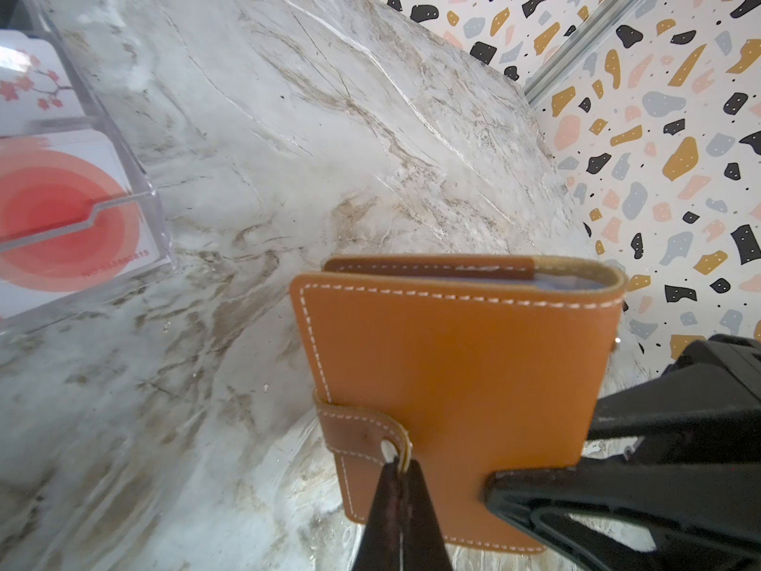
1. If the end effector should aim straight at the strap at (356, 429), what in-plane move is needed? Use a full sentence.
To point right at the strap at (356, 429), I need to shift 12 millimetres left and 13 millimetres up.
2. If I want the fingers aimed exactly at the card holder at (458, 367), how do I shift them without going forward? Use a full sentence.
To center the card holder at (458, 367) on the tool axis, the gripper moves 15 millimetres right and 38 millimetres up.
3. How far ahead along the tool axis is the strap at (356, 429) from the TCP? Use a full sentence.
The remaining forward travel before the fingers are even with the strap at (356, 429) is 8 millimetres.
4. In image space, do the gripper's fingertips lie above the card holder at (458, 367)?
No.
